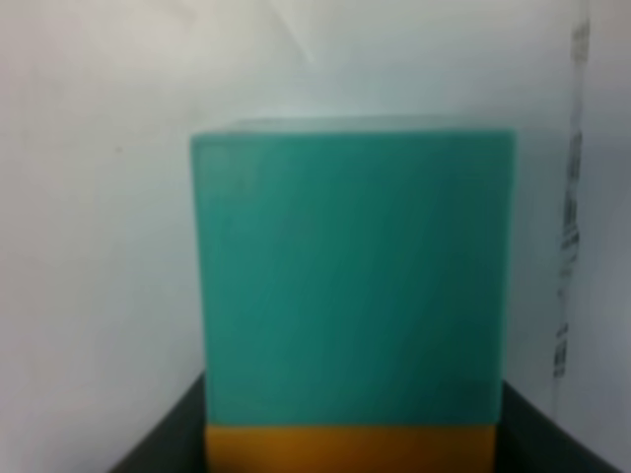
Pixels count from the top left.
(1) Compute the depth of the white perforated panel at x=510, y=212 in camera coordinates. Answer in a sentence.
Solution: There isn't a white perforated panel in this view.
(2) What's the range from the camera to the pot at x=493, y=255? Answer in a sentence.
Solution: This photo doesn't show any pot.
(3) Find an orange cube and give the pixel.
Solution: x=350, y=448
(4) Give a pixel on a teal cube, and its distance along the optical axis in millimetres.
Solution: x=354, y=276, 86 mm
